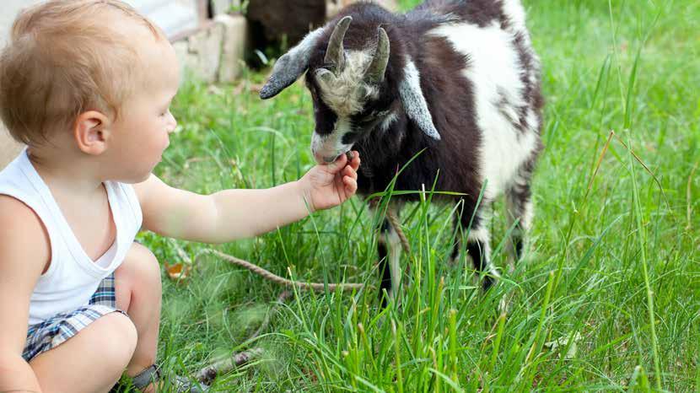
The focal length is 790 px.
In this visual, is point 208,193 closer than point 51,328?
No

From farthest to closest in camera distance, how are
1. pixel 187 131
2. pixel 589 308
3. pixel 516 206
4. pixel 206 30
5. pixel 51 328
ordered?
1. pixel 206 30
2. pixel 187 131
3. pixel 516 206
4. pixel 589 308
5. pixel 51 328

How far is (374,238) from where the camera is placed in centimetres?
232

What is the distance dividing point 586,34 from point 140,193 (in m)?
4.32

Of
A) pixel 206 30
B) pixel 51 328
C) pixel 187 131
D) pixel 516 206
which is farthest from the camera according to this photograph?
pixel 206 30

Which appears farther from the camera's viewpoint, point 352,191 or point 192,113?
point 192,113

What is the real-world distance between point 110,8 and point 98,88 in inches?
8.1

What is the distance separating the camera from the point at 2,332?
5.45ft

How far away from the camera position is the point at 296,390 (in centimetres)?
204

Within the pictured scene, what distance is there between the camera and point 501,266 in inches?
107

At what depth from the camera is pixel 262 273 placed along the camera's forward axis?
8.57ft

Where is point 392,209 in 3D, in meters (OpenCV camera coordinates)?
(0.14, 0.04, 2.59)

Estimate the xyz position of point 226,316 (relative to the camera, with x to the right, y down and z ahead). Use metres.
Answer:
(-0.39, 0.38, 2.50)

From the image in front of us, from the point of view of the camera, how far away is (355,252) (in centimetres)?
278

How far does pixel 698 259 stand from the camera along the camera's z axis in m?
2.57

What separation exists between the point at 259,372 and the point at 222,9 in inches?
147

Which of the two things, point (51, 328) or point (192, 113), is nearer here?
point (51, 328)

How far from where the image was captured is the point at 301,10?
5332 millimetres

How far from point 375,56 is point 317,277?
0.90 meters

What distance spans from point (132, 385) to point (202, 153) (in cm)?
202

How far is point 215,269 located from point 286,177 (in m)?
0.46

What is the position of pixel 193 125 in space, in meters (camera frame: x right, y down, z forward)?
(-0.82, -0.37, 4.15)

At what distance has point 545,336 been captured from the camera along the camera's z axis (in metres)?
1.93
